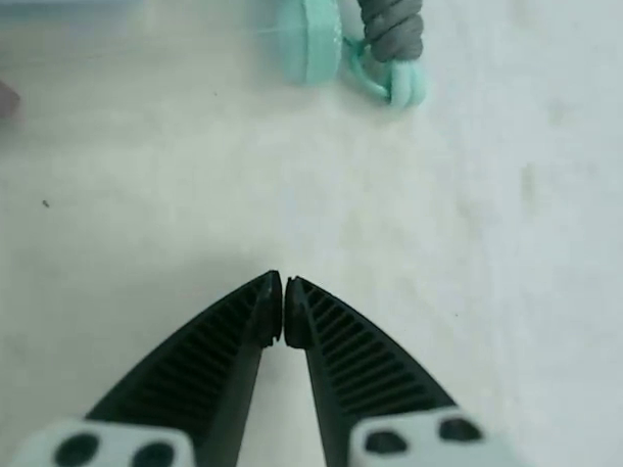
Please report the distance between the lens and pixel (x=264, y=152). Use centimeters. That's 16.9 centimeters.
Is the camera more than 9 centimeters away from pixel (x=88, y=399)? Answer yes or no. Yes.
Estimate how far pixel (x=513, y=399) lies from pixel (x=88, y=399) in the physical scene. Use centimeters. About 15.1 centimeters apart.
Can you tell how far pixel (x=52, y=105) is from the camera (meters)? I'd estimate 0.165 meters.
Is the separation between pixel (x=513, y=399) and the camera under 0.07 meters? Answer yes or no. No.
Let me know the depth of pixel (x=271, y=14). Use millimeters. Roughly 172 millimeters from the viewpoint.
